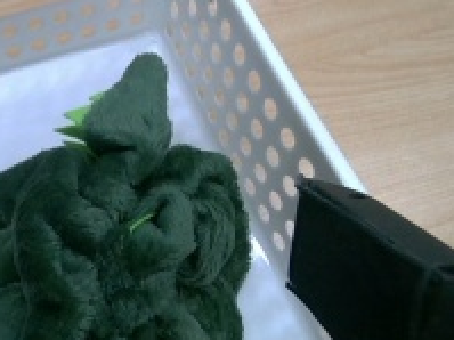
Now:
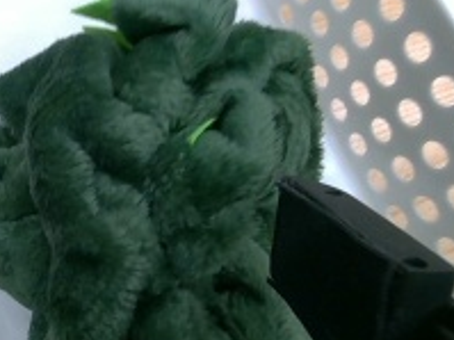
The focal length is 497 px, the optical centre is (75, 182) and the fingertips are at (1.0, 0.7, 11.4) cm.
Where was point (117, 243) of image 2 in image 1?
[74, 295]
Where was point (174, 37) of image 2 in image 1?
[125, 155]
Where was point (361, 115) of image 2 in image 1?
[279, 219]
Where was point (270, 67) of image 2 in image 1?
[198, 178]
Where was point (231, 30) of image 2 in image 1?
[167, 151]
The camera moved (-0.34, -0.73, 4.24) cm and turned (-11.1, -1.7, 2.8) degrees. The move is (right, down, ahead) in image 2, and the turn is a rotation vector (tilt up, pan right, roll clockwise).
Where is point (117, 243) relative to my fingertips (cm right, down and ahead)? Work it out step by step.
In image 1: (74, 295)
Lens distortion: small
With the camera's turn undone = (74, 295) rotated by (11.1, 1.7, -2.8) degrees = (92, 196)
Parallax in y = 196 - 243 = -47 px
Pixels from centre = 196 - 182 = 14 px
Depth = (focal length × move down - pixels from centre × move ahead) / parallax = (497 × (-0.73) - 14 × 4.24) / (-47) = (-362.81 - 59.36) / (-47) = -422.17 / (-47) = 9.0 cm
Right of the camera = (x - centre x) × depth / focal length = (117 - 75) × 9.0 / 497 = 0.8 cm
Down from the camera = (y - centre y) × depth / focal length = (243 - 182) × 9.0 / 497 = 1.1 cm
Offset = (right, down, depth) - fingertips = (0.8, 1.1, 9.0) - (1.0, 0.7, 11.4) = (-0.2, 0.4, -2.4) cm
Between the fingers? yes
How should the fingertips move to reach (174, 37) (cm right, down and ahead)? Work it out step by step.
In image 1: (125, 155)
Lens distortion: small
With the camera's turn undone = (125, 155) rotated by (11.1, 1.7, -2.8) degrees = (138, 53)
Parallax in x = 138 - 174 = -36 px
Pixels from centre = 138 - 75 = 63 px
Depth = (focal length × move right - pixels from centre × move ahead) / parallax = (497 × (-0.34) - 63 × 4.24) / (-36) = (-168.98 - 267.12) / (-36) = -436.1 / (-36) = 12.1 cm
Right of the camera = (x - centre x) × depth / focal length = (174 - 75) × 12.1 / 497 = 2.4 cm
Down from the camera = (y - centre y) × depth / focal length = (37 - 182) × 12.1 / 497 = -3.5 cm
Offset = (right, down, depth) - fingertips = (2.4, -3.5, 12.1) - (1.0, 0.7, 11.4) = (1.4, -4.2, 0.7) cm
Between the fingers? no
